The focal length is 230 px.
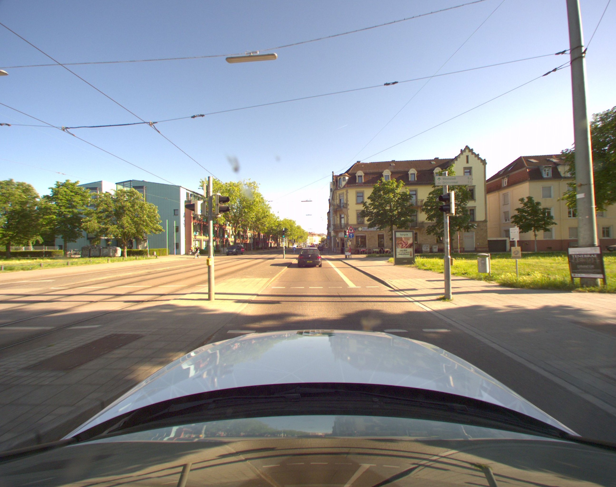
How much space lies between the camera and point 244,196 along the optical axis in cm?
4838

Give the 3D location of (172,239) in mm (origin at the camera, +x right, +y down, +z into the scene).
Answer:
(-27041, -600, 44563)

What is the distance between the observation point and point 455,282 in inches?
335

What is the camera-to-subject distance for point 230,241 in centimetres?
6454

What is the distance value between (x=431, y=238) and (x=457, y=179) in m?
36.1

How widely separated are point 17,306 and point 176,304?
4.54 m

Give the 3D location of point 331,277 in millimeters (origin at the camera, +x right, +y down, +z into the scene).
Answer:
(951, 1686, 11285)

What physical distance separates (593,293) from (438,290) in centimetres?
364

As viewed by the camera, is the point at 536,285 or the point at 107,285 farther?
the point at 107,285

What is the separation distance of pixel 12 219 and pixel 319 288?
44841mm

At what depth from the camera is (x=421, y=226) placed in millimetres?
37766

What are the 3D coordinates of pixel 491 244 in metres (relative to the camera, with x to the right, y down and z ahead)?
(29.74, 0.39, 38.22)

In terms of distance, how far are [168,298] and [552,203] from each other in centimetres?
5249

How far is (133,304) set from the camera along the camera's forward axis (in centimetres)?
626

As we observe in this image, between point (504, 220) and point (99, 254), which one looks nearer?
point (99, 254)

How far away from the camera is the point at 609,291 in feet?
20.3

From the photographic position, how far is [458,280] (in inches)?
347

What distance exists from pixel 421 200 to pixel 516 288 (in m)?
35.0

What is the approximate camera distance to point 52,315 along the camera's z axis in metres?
5.42

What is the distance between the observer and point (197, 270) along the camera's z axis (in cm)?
1563

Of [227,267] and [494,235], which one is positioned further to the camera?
[494,235]

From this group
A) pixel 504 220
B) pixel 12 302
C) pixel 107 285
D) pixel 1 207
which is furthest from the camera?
pixel 504 220

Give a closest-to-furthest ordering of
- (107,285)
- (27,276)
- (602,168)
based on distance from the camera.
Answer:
1. (107,285)
2. (27,276)
3. (602,168)
